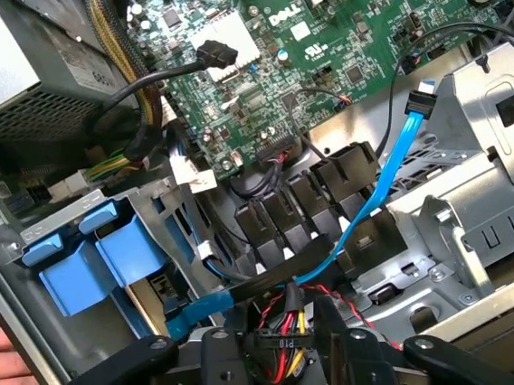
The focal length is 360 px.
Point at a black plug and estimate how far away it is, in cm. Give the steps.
Location: (214, 54)
Edges: (196, 54), (237, 54)
Span in the image = 237 − 196 = 41 px
True span ≈ 2.8 cm
Distance = focal length × true span / span in the image = 360 × 2.8 / 41 = 24.6 cm
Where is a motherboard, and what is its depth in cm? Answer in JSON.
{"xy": [326, 19], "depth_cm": 29.6}
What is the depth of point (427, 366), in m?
0.087
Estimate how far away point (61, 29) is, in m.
0.208
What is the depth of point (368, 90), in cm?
30.3
